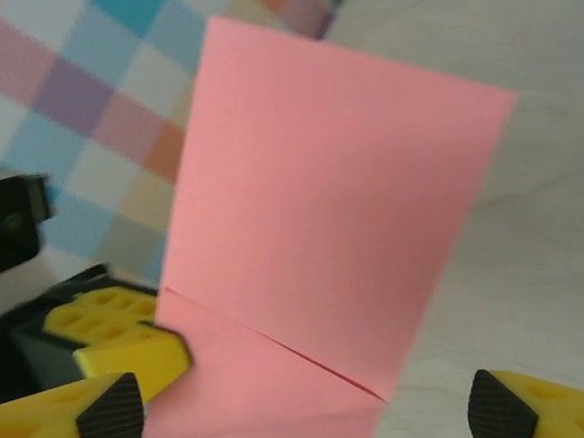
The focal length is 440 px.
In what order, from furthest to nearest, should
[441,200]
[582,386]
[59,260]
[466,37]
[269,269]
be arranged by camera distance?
[59,260] → [466,37] → [582,386] → [269,269] → [441,200]

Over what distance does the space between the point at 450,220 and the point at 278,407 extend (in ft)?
0.312

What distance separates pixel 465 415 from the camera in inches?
14.06

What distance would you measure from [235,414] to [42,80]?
621 mm

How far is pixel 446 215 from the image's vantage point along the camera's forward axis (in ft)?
0.388

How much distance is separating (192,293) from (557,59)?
1.443 ft

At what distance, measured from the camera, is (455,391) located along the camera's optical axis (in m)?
0.371

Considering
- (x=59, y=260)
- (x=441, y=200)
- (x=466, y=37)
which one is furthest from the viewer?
(x=59, y=260)

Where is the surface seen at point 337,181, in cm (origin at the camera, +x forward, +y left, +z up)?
(13.0, -1.3, 1.1)

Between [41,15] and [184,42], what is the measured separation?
8.00 inches

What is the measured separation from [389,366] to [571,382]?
0.851 ft

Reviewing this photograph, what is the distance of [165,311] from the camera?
0.174 metres

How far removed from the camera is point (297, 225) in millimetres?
139

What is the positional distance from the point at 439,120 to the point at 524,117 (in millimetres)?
377

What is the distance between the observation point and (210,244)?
0.156 metres

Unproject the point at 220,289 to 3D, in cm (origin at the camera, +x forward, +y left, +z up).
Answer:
(15.9, 2.6, -2.6)

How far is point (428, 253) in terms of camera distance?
12.3cm

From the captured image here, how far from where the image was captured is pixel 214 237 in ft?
0.505

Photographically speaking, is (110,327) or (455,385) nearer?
(110,327)

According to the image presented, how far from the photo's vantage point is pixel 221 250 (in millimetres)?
154

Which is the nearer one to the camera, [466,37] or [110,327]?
[110,327]

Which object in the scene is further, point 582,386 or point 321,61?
point 582,386

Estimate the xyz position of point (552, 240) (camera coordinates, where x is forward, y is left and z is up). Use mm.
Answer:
(364, -220, -18)
